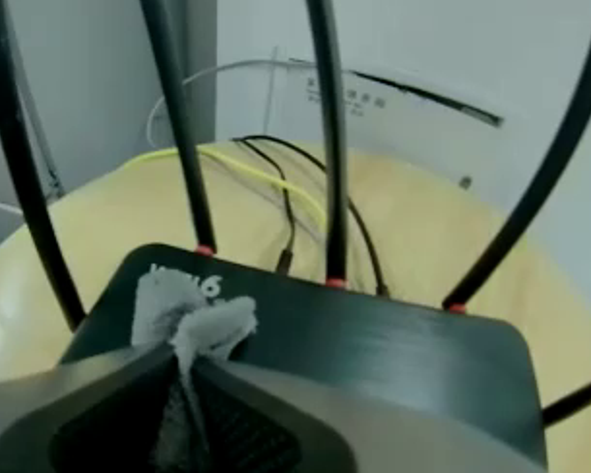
The surface at [332, 190] has a depth from the camera of 14.5 cm.
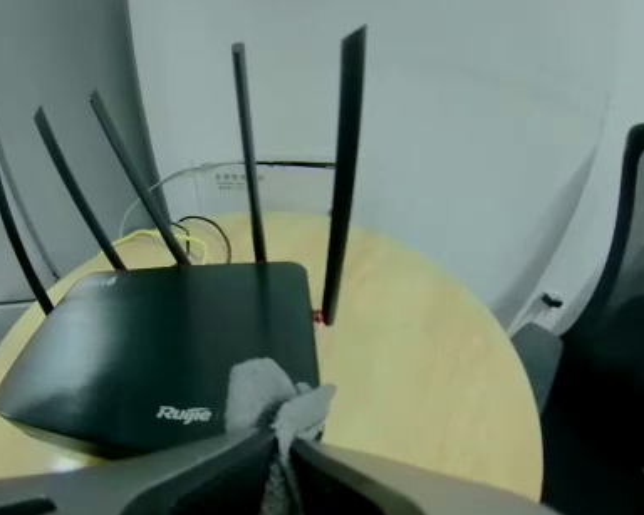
The surface at [463, 344] has a depth from the camera of 22.5 cm.
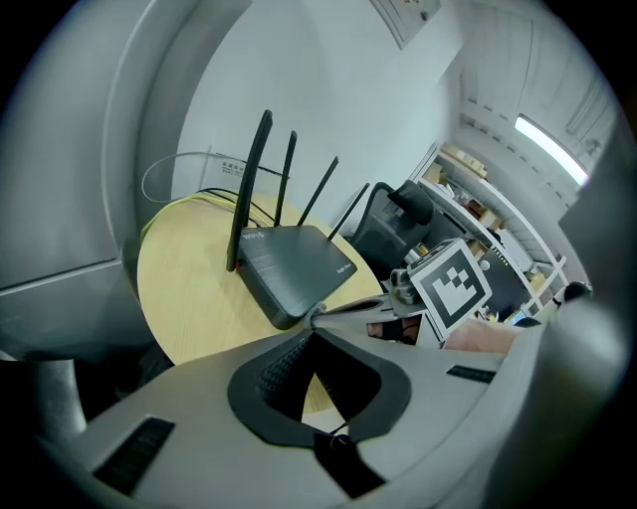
The router at [295, 263] has a depth from the camera of 25.4 cm.
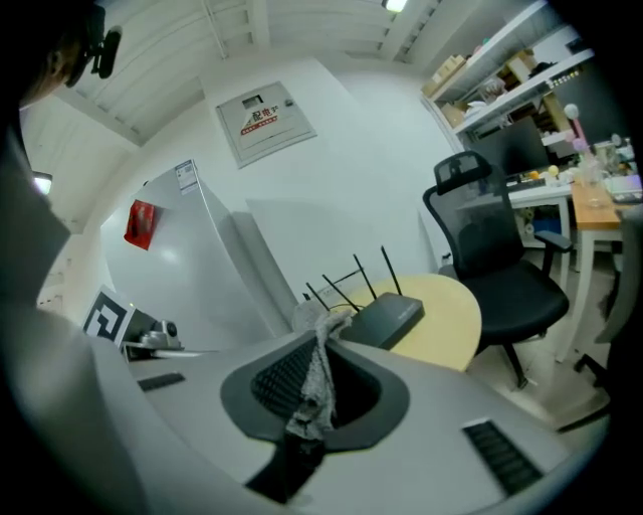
The router at [384, 320] has a depth from the camera of 40.2 cm.
